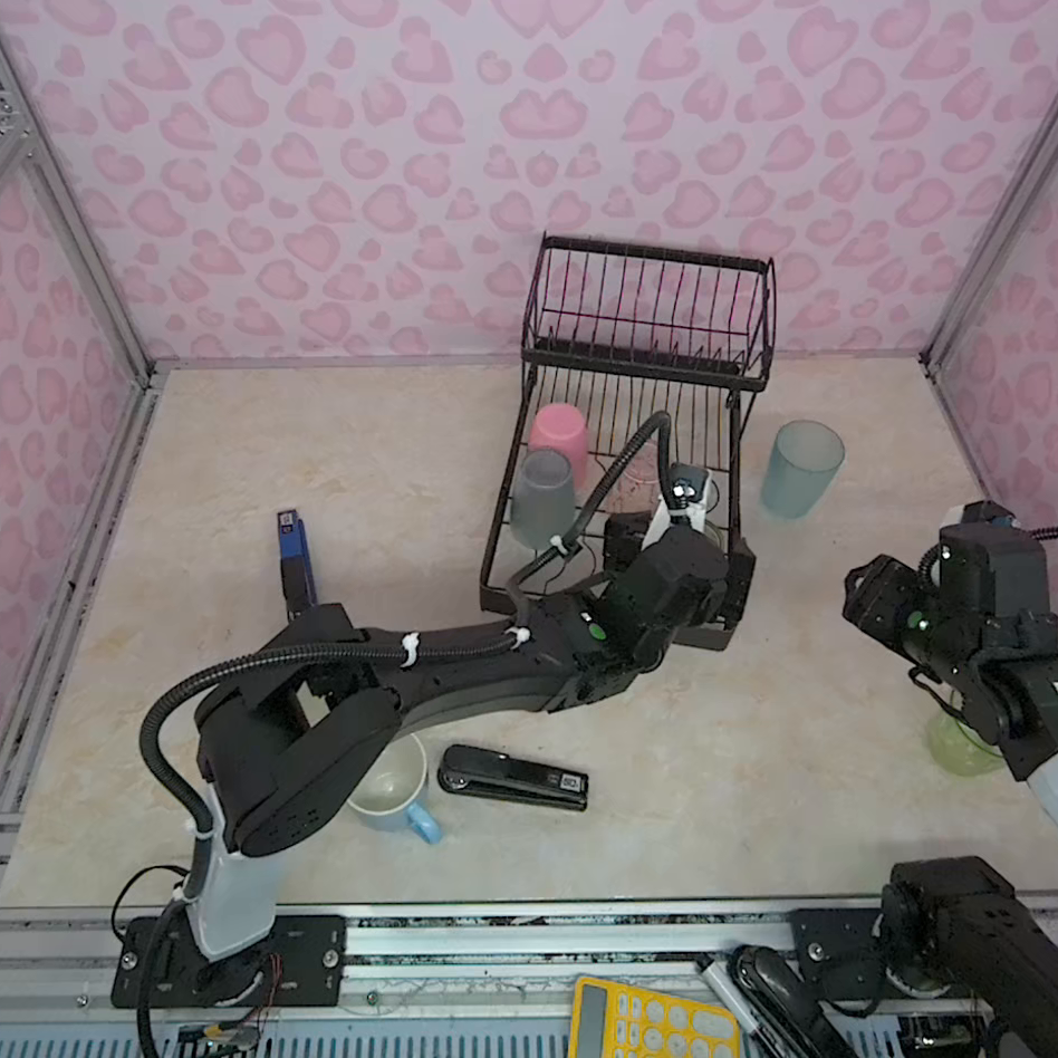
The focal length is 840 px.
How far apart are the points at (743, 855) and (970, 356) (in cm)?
78.8
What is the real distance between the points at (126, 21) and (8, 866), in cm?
87.0
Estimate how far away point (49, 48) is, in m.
0.909
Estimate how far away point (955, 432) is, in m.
1.199
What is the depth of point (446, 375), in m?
1.212
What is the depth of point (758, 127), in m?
0.991
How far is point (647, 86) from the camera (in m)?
0.959
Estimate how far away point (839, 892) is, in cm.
80.2
